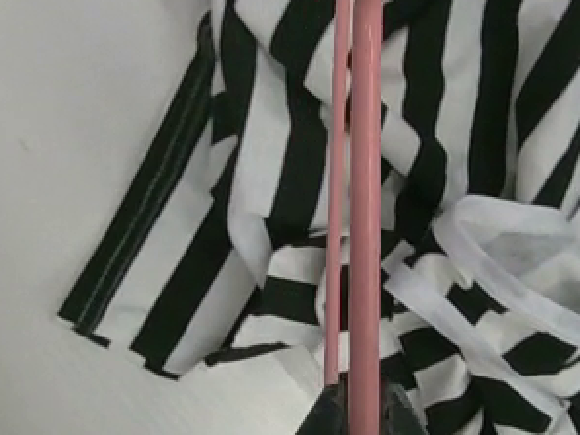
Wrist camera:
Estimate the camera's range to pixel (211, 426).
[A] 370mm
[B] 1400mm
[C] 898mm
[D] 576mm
[A] 370mm
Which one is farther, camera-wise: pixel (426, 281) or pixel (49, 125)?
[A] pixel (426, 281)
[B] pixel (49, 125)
[B] pixel (49, 125)
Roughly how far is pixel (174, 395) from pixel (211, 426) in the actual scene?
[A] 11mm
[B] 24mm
[B] 24mm
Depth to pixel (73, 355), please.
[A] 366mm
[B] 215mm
[A] 366mm
